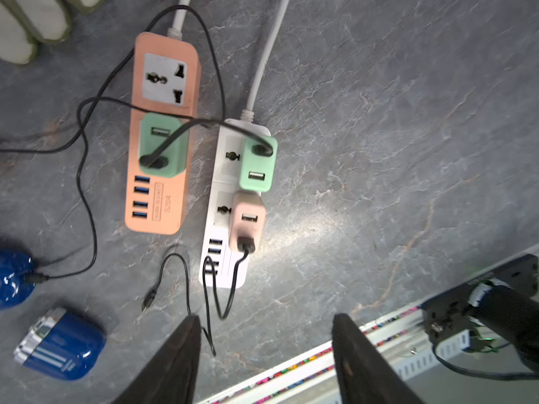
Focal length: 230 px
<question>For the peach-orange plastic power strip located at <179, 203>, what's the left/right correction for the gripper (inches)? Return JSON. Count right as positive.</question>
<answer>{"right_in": -3.0}</answer>
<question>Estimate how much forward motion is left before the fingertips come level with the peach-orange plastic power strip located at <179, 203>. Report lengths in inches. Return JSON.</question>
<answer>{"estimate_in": 4.9}</answer>
